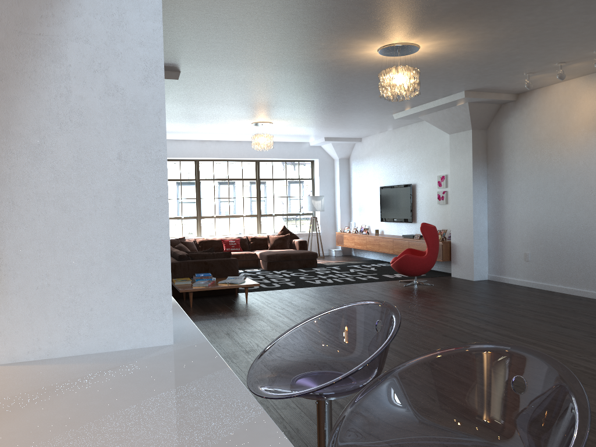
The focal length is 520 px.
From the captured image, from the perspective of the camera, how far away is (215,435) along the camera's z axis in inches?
43.2

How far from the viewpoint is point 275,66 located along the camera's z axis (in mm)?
6066

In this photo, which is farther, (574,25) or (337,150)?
(337,150)

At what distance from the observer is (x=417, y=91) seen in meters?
5.54

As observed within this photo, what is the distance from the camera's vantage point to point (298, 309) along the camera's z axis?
6697 millimetres

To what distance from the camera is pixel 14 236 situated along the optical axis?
1.66 m

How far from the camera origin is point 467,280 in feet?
28.9

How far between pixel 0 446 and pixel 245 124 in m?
9.60

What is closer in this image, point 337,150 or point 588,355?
point 588,355

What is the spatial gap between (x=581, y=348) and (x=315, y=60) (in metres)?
3.99

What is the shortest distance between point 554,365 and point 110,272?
4.50 feet

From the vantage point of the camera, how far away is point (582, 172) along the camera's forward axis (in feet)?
23.0

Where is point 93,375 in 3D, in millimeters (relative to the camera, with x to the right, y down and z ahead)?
(-600, 447, 1518)

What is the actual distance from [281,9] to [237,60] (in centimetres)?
158

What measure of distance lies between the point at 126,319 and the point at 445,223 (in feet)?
28.8

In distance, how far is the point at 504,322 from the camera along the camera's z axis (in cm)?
571

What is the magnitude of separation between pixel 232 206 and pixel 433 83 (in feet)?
23.5

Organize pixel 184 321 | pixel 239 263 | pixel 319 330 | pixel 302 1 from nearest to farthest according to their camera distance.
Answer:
pixel 319 330, pixel 184 321, pixel 302 1, pixel 239 263

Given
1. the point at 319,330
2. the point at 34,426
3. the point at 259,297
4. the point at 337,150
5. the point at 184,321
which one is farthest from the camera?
the point at 337,150

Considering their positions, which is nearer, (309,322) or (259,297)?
(309,322)

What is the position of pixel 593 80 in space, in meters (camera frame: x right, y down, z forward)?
(3.90, -1.89, 6.82)

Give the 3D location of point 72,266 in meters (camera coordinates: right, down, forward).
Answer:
(-0.75, 0.14, 1.72)

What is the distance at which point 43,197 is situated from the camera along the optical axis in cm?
169
